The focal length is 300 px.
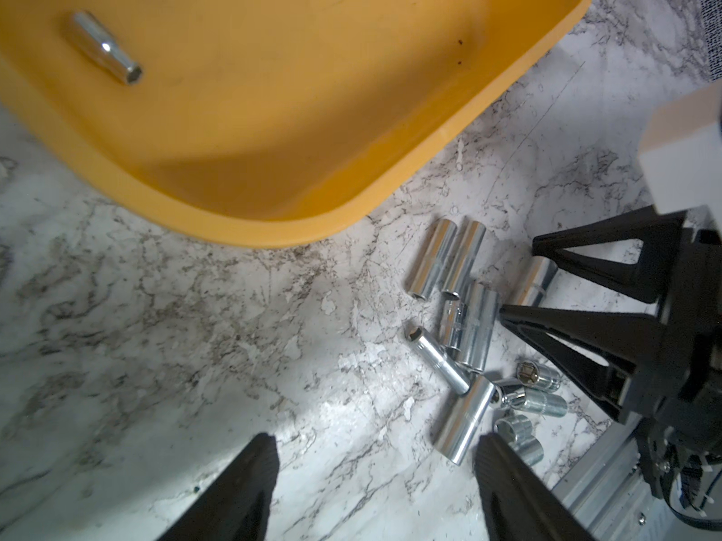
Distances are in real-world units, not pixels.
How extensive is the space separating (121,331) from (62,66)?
0.272 feet

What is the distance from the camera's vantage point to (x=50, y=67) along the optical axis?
0.099 metres

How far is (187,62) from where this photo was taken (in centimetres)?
12.0

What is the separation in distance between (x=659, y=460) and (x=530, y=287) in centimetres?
23.1

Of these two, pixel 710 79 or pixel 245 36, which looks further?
pixel 710 79

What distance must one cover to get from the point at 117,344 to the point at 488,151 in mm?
213

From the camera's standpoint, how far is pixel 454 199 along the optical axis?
0.182 m

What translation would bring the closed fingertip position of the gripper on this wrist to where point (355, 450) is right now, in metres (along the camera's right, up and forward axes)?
(-0.006, -0.031, 0.053)

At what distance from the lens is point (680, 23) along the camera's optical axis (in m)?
0.345

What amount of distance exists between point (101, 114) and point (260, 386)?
10.9 centimetres

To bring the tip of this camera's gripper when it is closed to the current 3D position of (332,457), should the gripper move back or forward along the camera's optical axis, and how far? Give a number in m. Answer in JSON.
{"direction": "forward", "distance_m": 0.048}

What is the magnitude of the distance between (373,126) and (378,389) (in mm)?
127

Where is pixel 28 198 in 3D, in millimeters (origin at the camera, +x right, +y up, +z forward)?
(-107, 22, 101)

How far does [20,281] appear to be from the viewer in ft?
0.327

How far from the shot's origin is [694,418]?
12.8 cm

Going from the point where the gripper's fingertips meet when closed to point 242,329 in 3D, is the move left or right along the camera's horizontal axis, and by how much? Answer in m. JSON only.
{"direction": "left", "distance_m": 0.052}

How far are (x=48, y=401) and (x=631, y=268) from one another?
11.43 inches

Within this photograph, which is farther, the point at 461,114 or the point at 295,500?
the point at 295,500

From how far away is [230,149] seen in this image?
0.412 feet

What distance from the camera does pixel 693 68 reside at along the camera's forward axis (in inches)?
14.23

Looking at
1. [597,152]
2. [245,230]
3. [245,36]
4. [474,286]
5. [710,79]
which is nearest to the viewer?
[245,230]

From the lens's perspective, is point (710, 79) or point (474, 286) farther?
point (710, 79)

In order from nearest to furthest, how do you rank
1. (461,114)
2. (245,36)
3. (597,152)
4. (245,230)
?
(245,230) → (461,114) → (245,36) → (597,152)

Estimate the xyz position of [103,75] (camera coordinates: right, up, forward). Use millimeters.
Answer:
(-88, 63, 107)

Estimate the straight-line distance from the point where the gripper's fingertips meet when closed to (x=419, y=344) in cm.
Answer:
6.7

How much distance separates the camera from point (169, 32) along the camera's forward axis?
0.117 m

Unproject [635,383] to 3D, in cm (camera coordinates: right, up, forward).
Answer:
(12.1, -4.7, 12.9)
